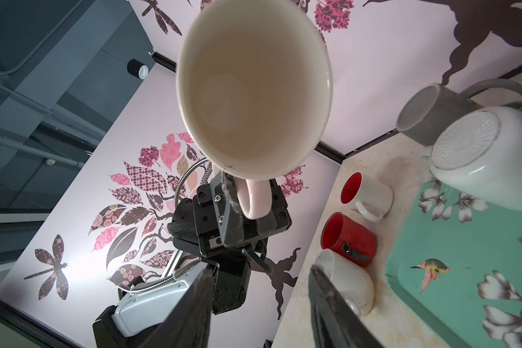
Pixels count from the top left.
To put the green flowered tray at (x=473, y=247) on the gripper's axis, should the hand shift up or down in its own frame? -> down
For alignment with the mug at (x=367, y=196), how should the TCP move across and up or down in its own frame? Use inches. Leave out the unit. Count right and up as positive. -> +9.1, -6.1
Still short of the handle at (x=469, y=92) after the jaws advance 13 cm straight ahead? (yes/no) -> Yes.
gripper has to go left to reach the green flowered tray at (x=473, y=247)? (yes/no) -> No.
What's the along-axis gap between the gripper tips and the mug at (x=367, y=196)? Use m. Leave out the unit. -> 0.294
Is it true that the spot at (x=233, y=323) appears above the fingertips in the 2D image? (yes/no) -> No.
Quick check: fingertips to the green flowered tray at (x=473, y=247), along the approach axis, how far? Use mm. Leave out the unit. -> 124
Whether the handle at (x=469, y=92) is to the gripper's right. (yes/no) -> Yes.
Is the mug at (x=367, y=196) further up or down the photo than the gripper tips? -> Up.
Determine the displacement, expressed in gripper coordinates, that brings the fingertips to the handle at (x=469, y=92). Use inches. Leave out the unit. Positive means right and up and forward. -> +11.0, +2.2, +8.5
